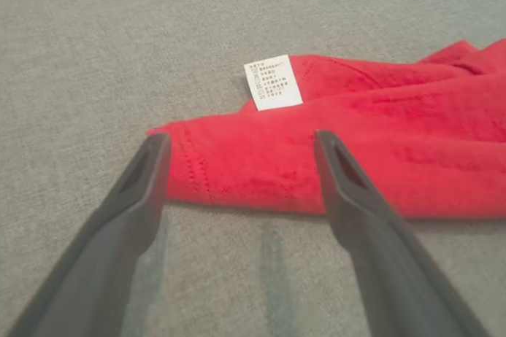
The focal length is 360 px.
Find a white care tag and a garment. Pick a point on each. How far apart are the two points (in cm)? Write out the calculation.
White care tag: at (270, 76), depth ≈ 19.5 cm
Garment: at (472, 149), depth ≈ 15.9 cm
Difference across the image ≈ 9.5 cm
Depth difference = 19.5 - 15.9 = 3.6 cm
Straight-line distance = √(difference across the image² + depth difference²) = √(9.5² + 3.6²) = 10.2 cm
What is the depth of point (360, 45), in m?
0.246
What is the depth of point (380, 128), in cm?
17.7
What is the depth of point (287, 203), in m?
0.151
